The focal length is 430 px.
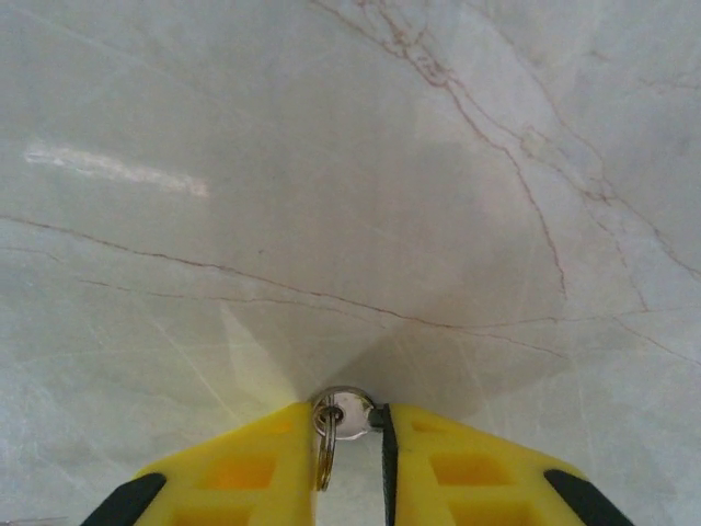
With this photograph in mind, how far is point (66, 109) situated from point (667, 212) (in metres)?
0.09

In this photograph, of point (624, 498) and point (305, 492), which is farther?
point (624, 498)

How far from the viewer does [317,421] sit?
0.09 metres

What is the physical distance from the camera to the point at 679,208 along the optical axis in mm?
70

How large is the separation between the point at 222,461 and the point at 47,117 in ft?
0.19

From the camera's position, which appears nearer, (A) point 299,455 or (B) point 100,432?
(A) point 299,455

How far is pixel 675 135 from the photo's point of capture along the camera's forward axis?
0.209 ft

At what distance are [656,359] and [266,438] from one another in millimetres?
79

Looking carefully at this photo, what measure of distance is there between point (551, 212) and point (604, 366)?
3.9 centimetres

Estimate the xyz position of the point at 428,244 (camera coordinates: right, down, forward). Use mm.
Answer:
(14, -3, 73)

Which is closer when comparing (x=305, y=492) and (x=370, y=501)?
(x=305, y=492)

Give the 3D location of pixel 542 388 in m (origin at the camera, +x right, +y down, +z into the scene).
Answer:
(0.042, 0.026, 0.090)

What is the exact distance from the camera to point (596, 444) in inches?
3.91

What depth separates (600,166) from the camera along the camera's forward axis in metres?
0.07

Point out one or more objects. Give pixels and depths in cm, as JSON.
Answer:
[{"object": "small silver key", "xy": [354, 414], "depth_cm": 9.2}]

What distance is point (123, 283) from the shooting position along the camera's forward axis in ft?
0.25

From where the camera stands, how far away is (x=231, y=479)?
0.07 meters

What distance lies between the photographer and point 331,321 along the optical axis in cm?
8.0
